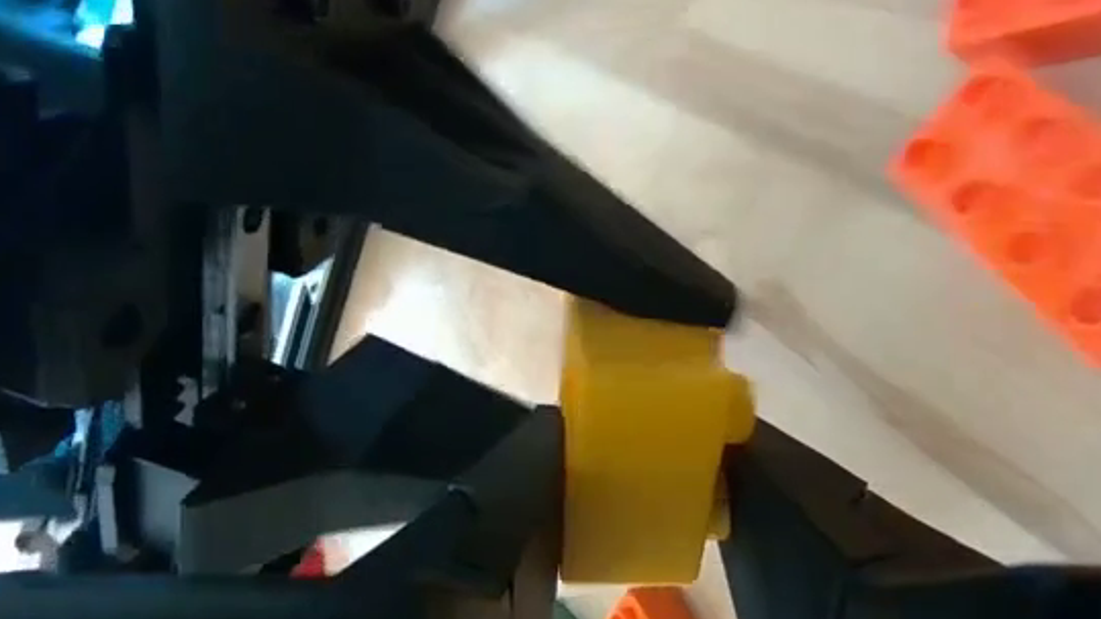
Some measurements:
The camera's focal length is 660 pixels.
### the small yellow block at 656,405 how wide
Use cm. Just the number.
2.1

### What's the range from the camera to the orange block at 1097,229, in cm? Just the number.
11.9

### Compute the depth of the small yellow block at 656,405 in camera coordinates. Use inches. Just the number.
3.3

